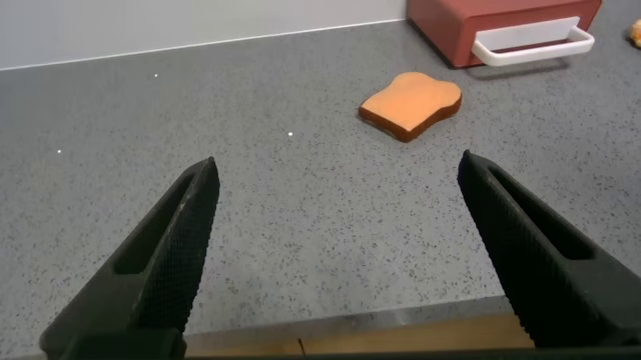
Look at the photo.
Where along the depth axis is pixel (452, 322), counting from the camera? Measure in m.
0.254 m

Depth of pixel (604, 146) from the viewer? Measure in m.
0.355 m

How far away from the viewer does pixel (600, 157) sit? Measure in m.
0.345 m

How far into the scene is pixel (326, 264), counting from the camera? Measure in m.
0.285 m

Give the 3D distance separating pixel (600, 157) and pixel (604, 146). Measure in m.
0.021 m

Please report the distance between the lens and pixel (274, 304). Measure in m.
0.263 m

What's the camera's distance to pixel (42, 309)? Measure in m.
0.275 m

